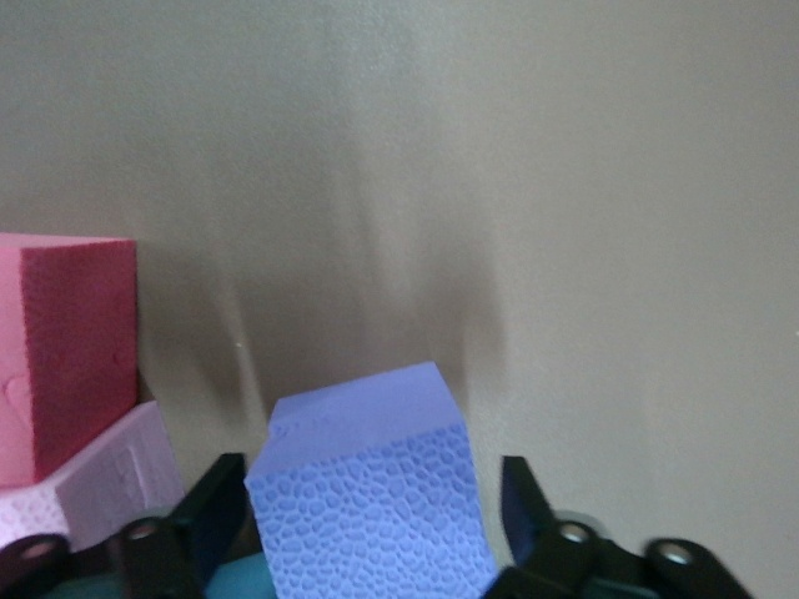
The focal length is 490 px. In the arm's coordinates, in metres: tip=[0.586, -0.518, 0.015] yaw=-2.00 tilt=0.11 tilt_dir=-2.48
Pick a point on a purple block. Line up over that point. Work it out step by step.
Purple block: pixel (368, 501)
Spot straight below the gripper: (373, 487)
Offset right in the picture ≈ -0.002 m
Offset up in the picture ≈ 0.018 m (measured in the arm's xy plane; from this camera angle, the point appears below the landing spot)
Picture right, in the arm's axes = (cos(yaw), sin(yaw)) = (cos(-2.00), sin(-2.00)) = (-0.416, -0.909)
Picture up, in the arm's axes = (-sin(yaw), cos(yaw)) = (0.909, -0.416)
Move = offset right × picture right + offset up × picture up = -0.002 × (-0.416, -0.909) + 0.018 × (0.909, -0.416) = (0.017, -0.006) m
New position = tip + move = (0.586, -0.518) + (0.017, -0.006) = (0.603, -0.524) m
Length of the move = √(0.017² + (-0.006)²) = 0.018 m
Lined up before the move (within 0.02 m)? 0.018 < 0.02, so yes
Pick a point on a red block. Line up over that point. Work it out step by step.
Red block: pixel (63, 356)
Spot straight below the gripper: (373, 487)
Offset right in the picture ≈ -0.081 m
Offset up in the picture ≈ 0.054 m
Picture right, in the arm's axes = (cos(yaw), sin(yaw)) = (cos(-2.00), sin(-2.00)) = (-0.416, -0.909)
Picture up, in the arm's axes = (-sin(yaw), cos(yaw)) = (0.909, -0.416)
Move = offset right × picture right + offset up × picture up = -0.081 × (-0.416, -0.909) + 0.054 × (0.909, -0.416) = (0.083, 0.051) m
New position = tip + move = (0.586, -0.518) + (0.083, 0.051) = (0.669, -0.467) m
Length of the move = √(0.083² + 0.051²) = 0.097 m
Lined up before the move (within 0.02 m)? 0.097 ≥ 0.02, so no
